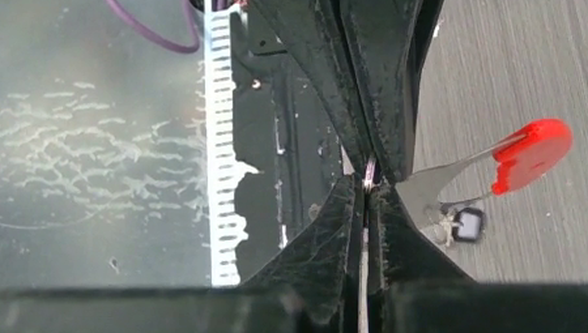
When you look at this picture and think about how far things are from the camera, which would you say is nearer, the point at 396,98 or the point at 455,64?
point at 396,98
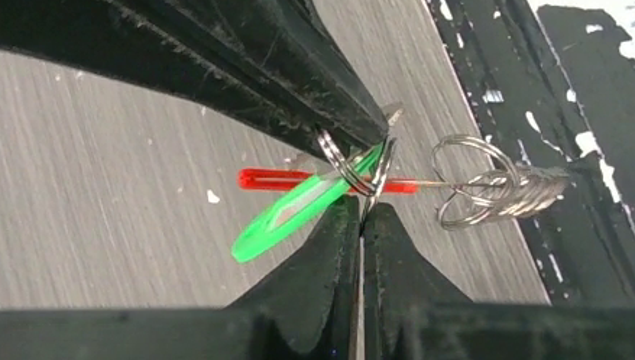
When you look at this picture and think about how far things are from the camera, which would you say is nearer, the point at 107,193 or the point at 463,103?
point at 463,103
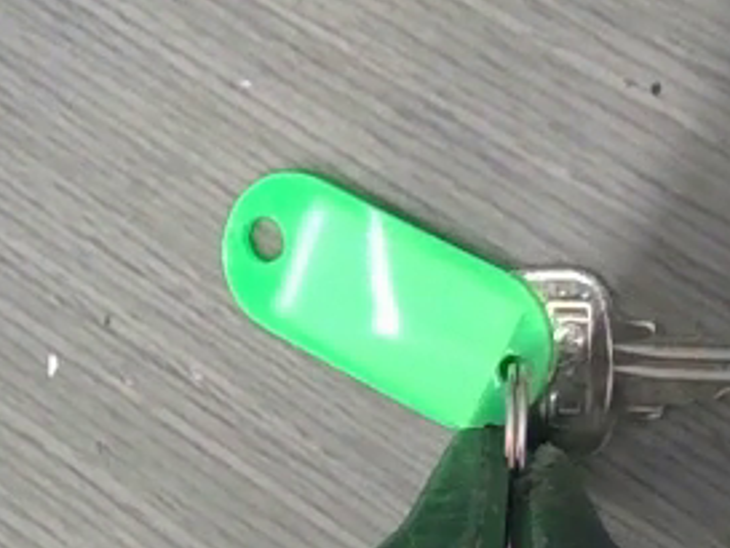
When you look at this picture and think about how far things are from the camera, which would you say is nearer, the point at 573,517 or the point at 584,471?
point at 573,517
